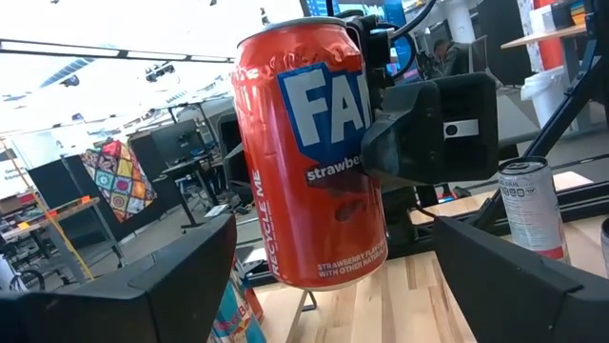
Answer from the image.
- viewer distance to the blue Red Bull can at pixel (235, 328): 0.357m
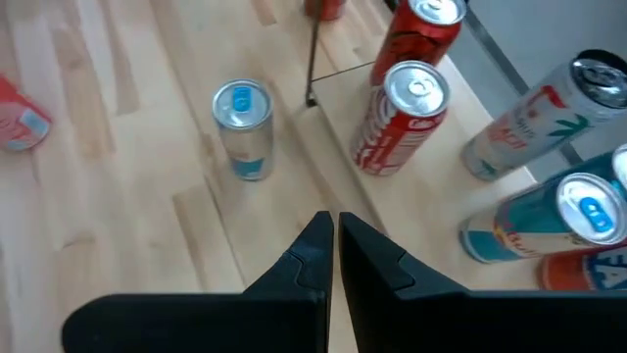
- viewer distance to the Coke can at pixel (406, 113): 0.249m
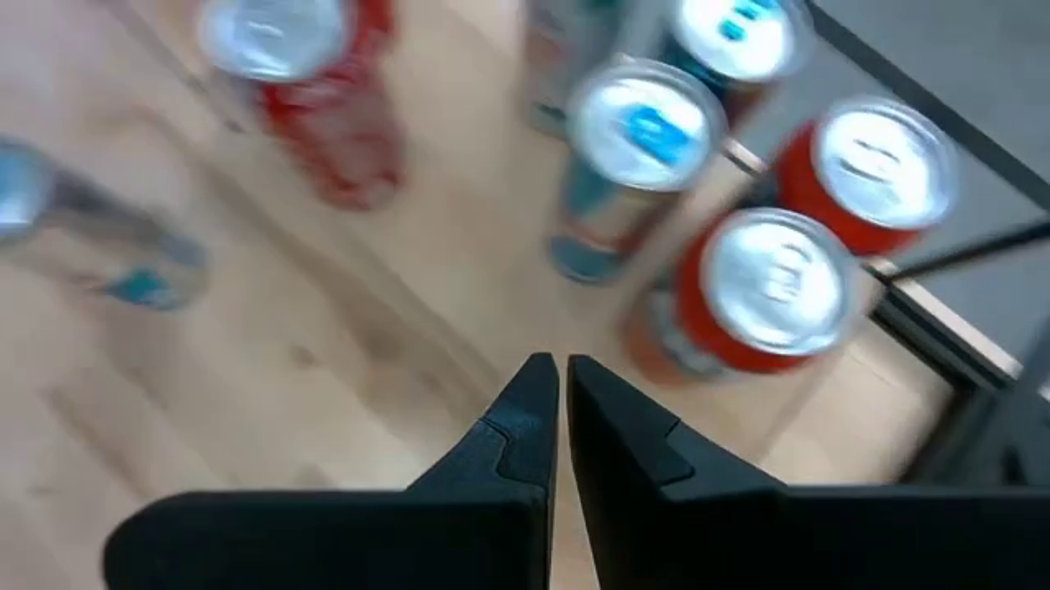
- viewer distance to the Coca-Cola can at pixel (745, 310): 0.186m
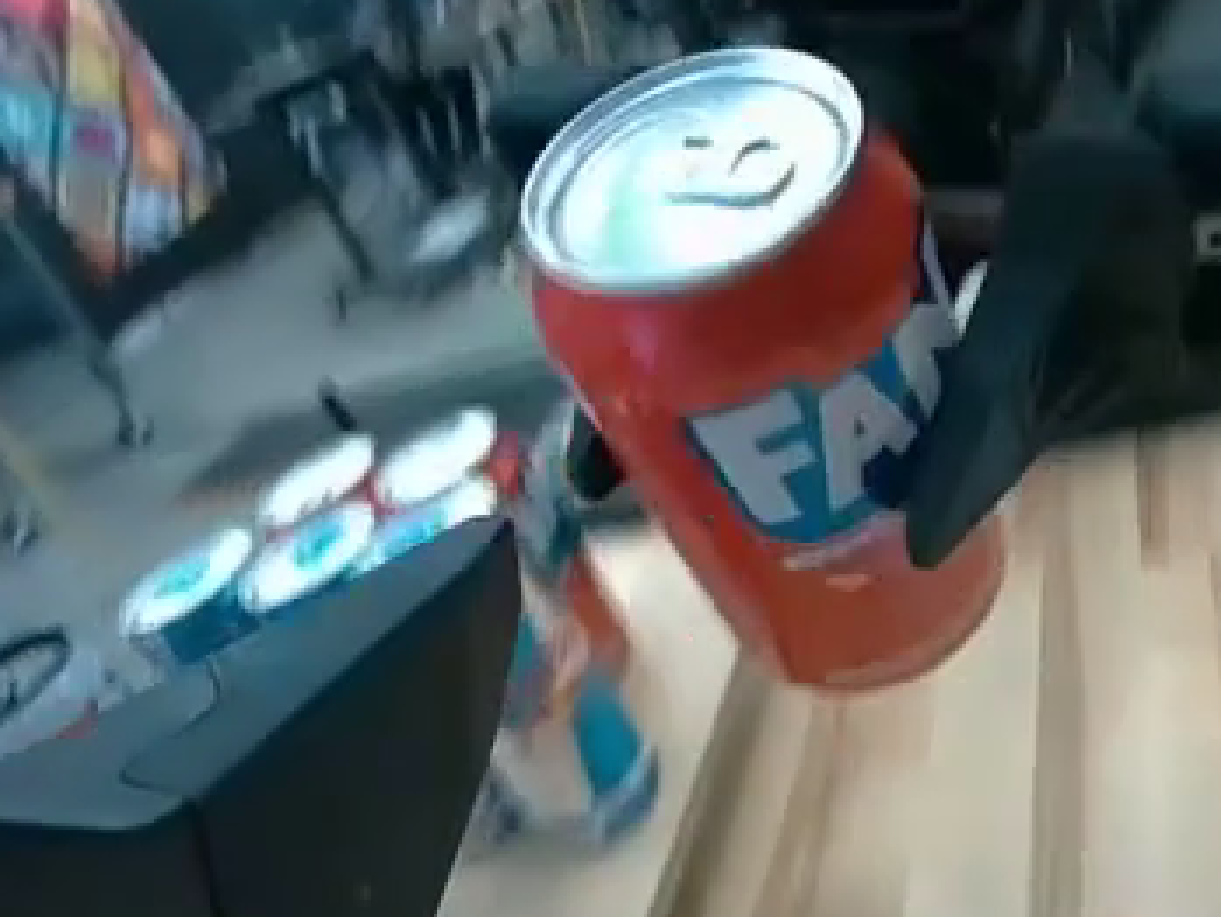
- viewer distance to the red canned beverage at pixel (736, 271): 0.155m
